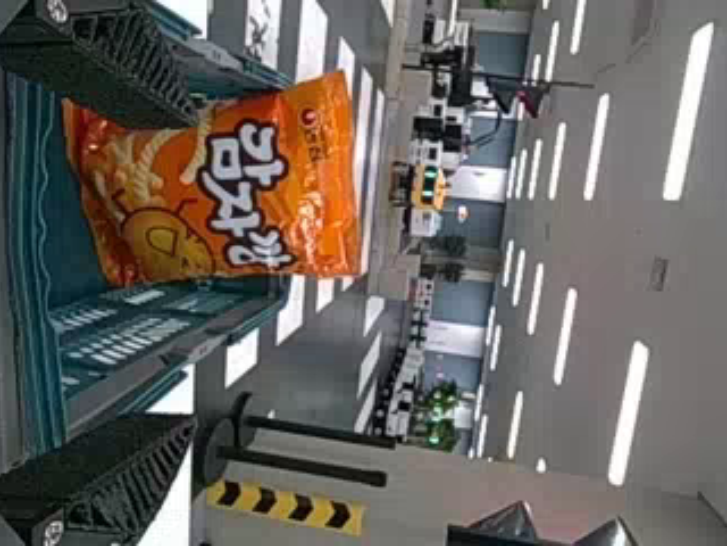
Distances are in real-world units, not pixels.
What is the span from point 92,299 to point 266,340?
271.8 centimetres

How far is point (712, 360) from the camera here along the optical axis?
9.417 feet

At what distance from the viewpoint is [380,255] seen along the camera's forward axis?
7053mm

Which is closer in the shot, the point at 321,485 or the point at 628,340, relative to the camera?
the point at 321,485

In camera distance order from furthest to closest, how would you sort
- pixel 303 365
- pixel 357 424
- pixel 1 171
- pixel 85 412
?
pixel 357 424, pixel 303 365, pixel 85 412, pixel 1 171

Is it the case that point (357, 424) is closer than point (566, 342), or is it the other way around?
point (566, 342)

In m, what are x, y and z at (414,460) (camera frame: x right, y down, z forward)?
(0.308, 1.122, 2.935)

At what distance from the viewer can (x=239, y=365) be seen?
2.732m

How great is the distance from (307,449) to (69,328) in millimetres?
2896

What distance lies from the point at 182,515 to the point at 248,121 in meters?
0.544

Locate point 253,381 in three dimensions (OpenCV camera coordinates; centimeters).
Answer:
(-64.9, 64.0, 294.2)

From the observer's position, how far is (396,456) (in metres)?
2.972

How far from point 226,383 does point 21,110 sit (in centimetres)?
256.3

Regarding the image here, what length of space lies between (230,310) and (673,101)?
454.7 cm

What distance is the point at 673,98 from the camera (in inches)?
152.06

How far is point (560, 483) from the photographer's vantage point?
283.7cm

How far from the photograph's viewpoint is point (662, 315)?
11.772ft

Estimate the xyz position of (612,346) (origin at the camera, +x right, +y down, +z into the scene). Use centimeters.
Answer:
(234.7, 69.8, 455.1)

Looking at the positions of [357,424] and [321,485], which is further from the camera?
[357,424]

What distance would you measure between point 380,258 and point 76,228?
21.974 ft

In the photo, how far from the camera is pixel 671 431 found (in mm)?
3241

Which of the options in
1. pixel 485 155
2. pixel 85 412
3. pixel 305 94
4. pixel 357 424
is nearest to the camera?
pixel 85 412

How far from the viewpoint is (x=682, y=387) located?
3161 millimetres
